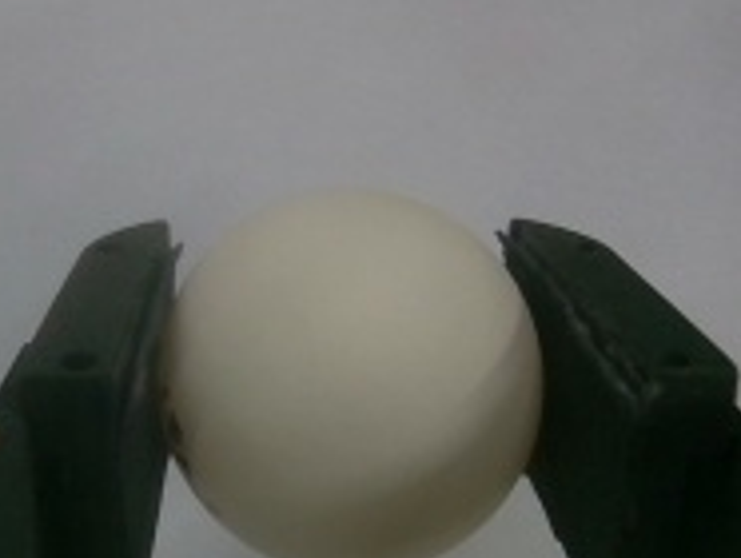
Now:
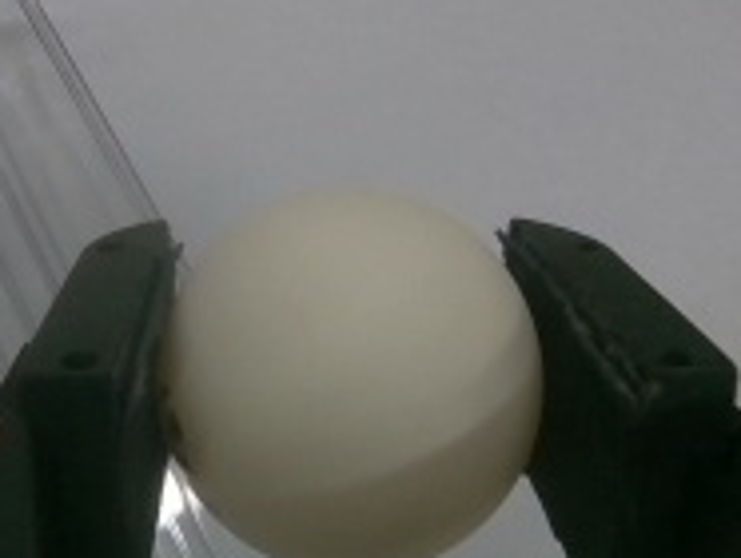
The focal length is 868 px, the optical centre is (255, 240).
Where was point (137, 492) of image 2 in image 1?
on the gripper
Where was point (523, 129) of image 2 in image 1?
[52, 195]
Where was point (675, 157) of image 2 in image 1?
[275, 196]
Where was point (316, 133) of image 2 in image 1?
out of view
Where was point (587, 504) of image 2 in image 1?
on the gripper
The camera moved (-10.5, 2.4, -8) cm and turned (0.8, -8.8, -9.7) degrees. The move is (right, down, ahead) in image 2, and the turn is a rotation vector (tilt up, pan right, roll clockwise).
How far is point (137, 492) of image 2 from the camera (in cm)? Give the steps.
In image 1: it moves with the camera, so can't triangulate
Estimated depth: about 7.8 cm
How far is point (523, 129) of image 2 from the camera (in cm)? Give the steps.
In image 1: (52, 195)
Lens distortion: small
With the camera's turn undone = (52, 195) rotated by (-0.8, 8.8, 9.7) degrees = (197, 186)
Disparity in x = 197 - 523 = -326 px
Pixels from centre = 197 - 255 = -58 px
Depth = (focal length * move right - pixels from centre * move ahead) / disparity = (868 * (-10.5) - (-58) * (-8)) / (-326) = (-9114 - 464) / (-326) = -9578 / (-326) = 29.4 cm
